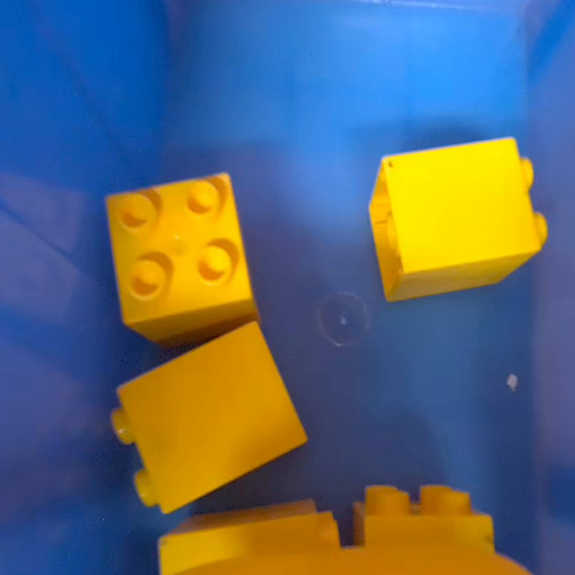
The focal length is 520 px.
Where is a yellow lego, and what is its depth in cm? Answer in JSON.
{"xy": [184, 286], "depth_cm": 12.7}
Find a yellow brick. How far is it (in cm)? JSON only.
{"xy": [204, 413], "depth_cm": 12.8}
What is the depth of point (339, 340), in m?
0.166
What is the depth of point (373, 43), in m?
0.182
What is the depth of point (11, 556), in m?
0.094
